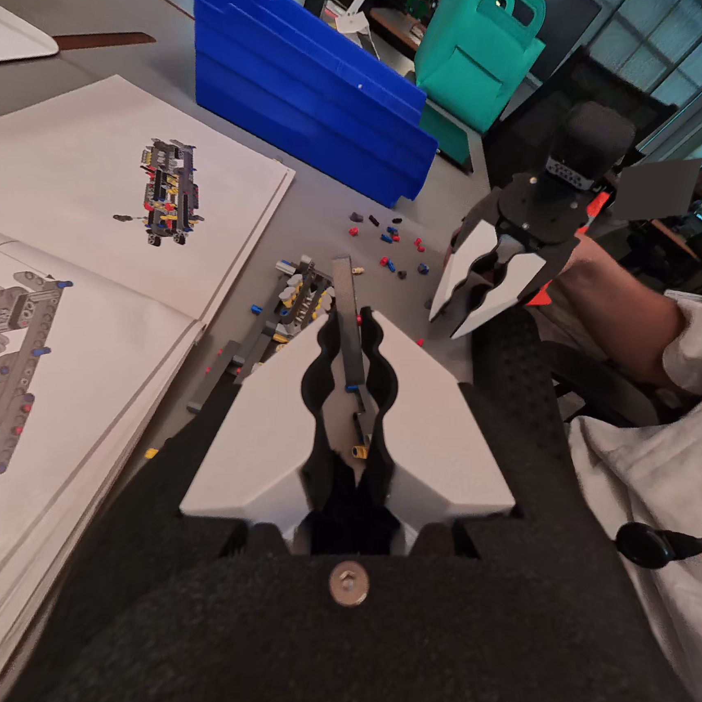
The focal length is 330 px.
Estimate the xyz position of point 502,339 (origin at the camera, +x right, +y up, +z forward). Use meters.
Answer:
(0.165, 0.012, 0.355)

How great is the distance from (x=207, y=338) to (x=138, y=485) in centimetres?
16.5

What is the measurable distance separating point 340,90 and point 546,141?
1.074 meters

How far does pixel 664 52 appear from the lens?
4683mm

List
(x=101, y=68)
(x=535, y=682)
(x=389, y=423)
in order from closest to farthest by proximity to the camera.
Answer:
(x=535, y=682) < (x=389, y=423) < (x=101, y=68)

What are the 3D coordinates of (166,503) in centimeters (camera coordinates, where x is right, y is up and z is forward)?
(-3.6, -3.0, 6.5)

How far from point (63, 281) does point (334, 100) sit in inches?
13.06

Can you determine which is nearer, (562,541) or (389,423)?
(562,541)

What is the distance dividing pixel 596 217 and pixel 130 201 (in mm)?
4563

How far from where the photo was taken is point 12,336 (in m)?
0.159

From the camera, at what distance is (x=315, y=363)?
10.4 cm

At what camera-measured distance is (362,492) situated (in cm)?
20.5

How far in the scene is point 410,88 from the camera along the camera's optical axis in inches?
20.30

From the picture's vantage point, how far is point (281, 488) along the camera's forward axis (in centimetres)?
6.7

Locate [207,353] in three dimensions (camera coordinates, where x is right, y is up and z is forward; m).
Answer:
(-0.092, -0.002, 0.214)

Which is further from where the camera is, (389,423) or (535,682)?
(389,423)

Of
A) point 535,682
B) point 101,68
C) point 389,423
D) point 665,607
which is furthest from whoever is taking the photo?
point 101,68

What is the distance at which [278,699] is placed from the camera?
3.9 centimetres

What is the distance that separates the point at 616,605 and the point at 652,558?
29.0 centimetres

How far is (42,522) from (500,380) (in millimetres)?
323

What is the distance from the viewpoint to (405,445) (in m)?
0.077

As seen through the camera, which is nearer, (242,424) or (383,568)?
(383,568)

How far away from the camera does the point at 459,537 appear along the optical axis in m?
0.061
